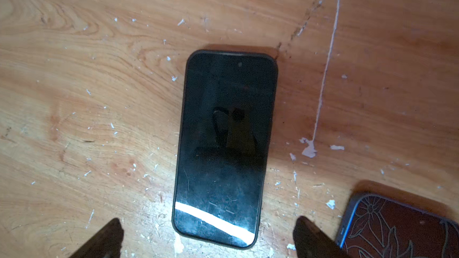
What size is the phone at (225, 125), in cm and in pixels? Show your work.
Actual size ~ 15.1 cm
Opposite edges: (212, 242), (234, 52)
Size in pixels = sqrt((234 - 212)**2 + (242 - 52)**2) = 191 px
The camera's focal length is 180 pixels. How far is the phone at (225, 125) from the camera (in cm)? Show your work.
Distance = focal length * actual size / size in pixels = 180 * 15.1 / 191 = 14.2 cm
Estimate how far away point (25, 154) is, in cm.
19.3
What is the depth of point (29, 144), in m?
0.191
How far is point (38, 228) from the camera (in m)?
0.193
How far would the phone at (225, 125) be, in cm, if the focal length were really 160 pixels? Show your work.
Distance = focal length * actual size / size in pixels = 160 * 15.1 / 191 = 12.6 cm
